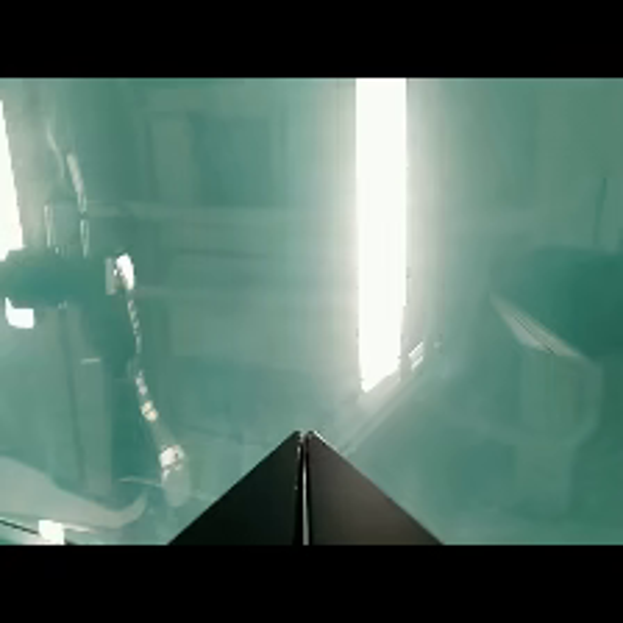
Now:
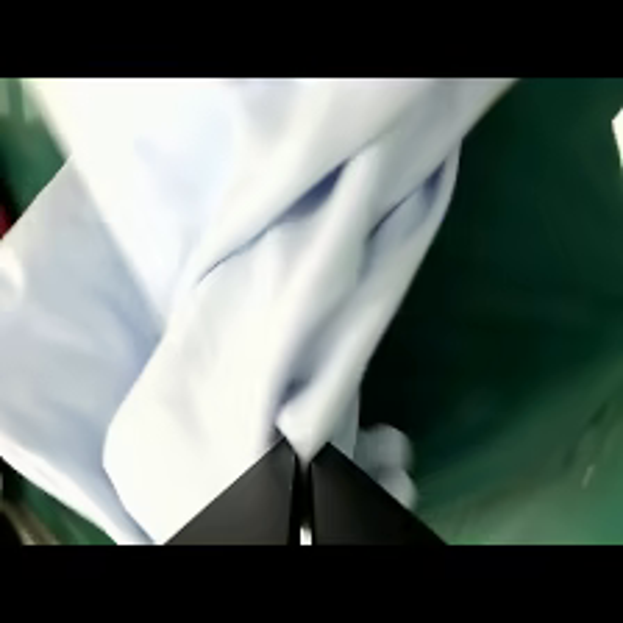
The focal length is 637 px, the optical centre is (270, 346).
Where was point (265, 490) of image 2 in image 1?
on the gripper
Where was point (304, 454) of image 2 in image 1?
moved
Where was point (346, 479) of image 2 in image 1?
on the gripper
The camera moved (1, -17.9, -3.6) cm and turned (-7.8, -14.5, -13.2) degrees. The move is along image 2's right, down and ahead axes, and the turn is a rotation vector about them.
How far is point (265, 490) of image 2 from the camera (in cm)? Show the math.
In image 1: it moves with the camera, so can't triangulate
Estimated depth ≈ 15.0 cm
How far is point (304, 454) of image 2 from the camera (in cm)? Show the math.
In image 1: it moved, so can't triangulate
Estimated depth ≈ 17.6 cm
